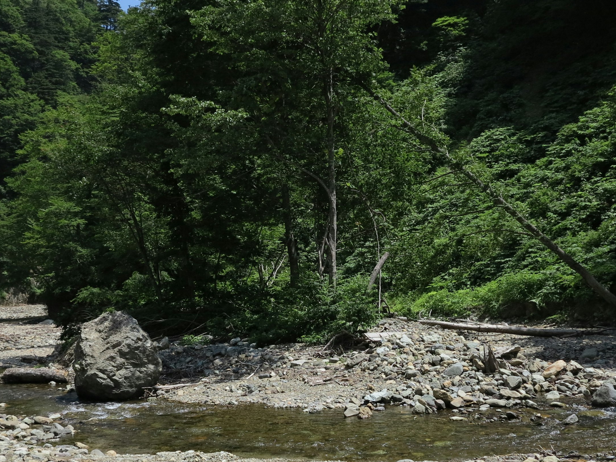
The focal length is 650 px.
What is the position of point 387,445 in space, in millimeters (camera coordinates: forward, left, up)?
(7534, -930, -2534)

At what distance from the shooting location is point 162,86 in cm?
1834

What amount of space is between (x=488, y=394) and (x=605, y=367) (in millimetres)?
2333

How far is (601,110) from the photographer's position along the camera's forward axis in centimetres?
2227

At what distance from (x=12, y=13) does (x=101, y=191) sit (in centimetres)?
6789

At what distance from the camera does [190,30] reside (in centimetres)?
1781

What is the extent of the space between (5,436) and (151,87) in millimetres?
12426

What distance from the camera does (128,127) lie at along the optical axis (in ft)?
61.1

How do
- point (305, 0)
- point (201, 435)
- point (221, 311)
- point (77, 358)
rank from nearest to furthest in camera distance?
point (201, 435) < point (77, 358) < point (305, 0) < point (221, 311)

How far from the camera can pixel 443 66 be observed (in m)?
33.6

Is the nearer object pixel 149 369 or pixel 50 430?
pixel 50 430

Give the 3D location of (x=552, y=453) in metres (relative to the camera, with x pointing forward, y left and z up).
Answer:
(6.58, -2.51, -2.29)

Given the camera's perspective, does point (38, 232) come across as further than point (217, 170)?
Yes

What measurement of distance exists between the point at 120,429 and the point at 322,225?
9.27 m

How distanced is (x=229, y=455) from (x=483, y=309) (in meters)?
10.9

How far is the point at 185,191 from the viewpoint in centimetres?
1821

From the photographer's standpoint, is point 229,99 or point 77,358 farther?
point 229,99

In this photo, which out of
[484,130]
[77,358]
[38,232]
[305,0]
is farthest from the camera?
[38,232]

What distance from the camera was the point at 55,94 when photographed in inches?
2735

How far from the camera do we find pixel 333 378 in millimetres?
11709

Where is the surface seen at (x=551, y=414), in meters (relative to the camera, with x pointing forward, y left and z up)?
(8.49, -3.22, -2.43)

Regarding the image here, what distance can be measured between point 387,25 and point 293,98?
85.9ft

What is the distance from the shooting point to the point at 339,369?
12.2 meters
